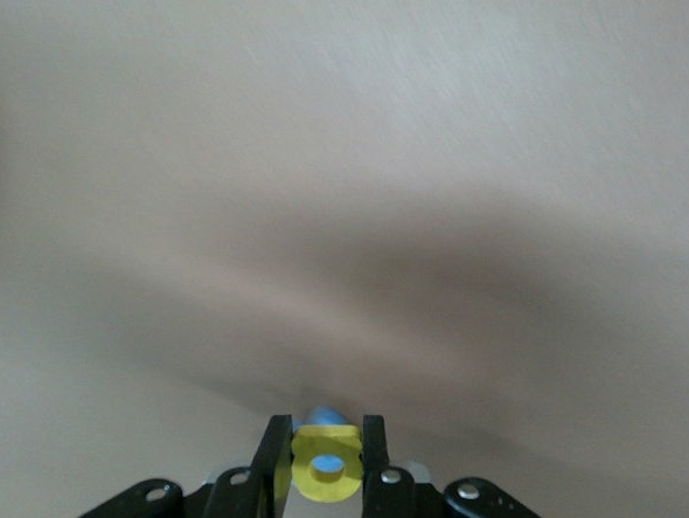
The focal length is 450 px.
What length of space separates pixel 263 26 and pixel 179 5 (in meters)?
0.033

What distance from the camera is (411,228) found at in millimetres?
168

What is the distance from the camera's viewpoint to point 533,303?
16.4 cm

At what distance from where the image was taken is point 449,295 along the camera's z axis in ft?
0.559

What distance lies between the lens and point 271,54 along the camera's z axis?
6.47 inches

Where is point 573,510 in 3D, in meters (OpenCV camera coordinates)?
(0.094, 0.103, 0.179)

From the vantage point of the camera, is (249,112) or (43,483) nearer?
(249,112)

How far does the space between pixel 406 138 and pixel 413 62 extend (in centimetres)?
2.5

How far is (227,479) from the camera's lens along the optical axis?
0.116 meters

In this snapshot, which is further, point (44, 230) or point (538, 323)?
point (44, 230)

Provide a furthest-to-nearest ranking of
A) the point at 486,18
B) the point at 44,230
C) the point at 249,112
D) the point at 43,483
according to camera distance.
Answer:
the point at 43,483 → the point at 44,230 → the point at 249,112 → the point at 486,18

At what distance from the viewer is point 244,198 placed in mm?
179

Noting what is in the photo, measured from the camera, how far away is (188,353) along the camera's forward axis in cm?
20.0

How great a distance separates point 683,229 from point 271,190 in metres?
0.145

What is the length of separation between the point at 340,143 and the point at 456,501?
0.395 ft

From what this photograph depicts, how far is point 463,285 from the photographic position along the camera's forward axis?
0.168m

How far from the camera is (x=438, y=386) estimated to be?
179 mm

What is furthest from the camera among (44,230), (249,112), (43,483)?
(43,483)

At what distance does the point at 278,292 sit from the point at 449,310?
6.8cm

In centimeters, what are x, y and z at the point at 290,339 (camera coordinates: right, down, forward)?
(-2.2, 3.4, 18.8)

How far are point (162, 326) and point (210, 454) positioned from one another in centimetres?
6.5

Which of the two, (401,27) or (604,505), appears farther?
(604,505)

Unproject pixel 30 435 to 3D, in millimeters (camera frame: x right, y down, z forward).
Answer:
(-160, 90, 231)
